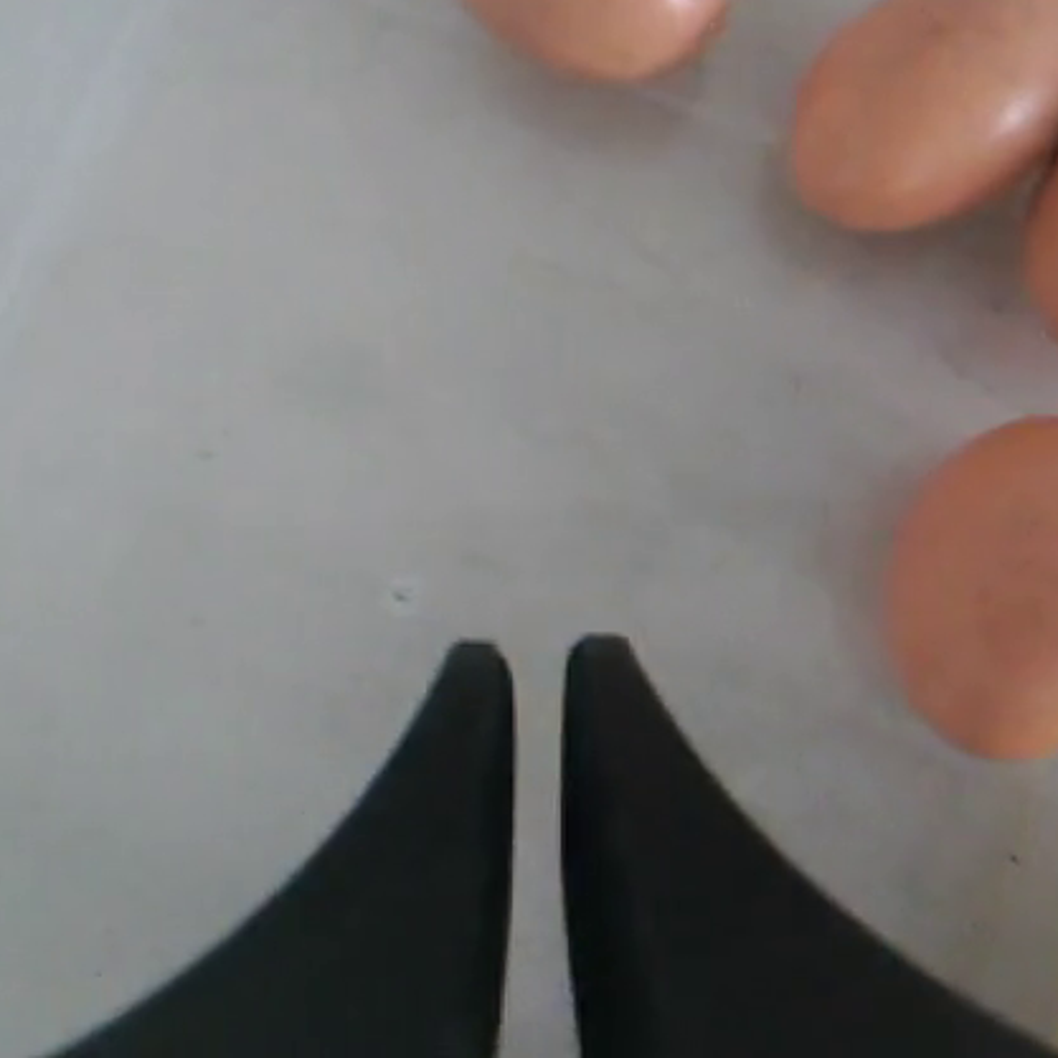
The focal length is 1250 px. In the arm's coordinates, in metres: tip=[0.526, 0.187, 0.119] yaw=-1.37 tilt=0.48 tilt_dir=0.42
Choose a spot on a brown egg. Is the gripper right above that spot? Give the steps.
Brown egg: pixel (1031, 569)
Spot straight below the gripper: (597, 635)
Gap right in the picture ≈ 0.068 m
Gap up in the picture ≈ 0.015 m
Picture right, in the arm's axes = (cos(yaw), sin(yaw)) = (cos(-1.37), sin(-1.37)) = (0.199, -0.980)
Picture up, in the arm's axes = (-sin(yaw), cos(yaw)) = (0.980, 0.199)
Move = gap right * picture right + gap up * picture up = 0.068 * (0.199, -0.980) + 0.015 * (0.980, 0.199) = (0.028, -0.064) m
New position = tip + move = (0.526, 0.187) + (0.028, -0.064) = (0.554, 0.123) m
Distance to move = sqrt(0.028^2 + (-0.064)^2) = 0.070 m
Lined up (within 0.02 m)? 0.070 >= 0.02, so no
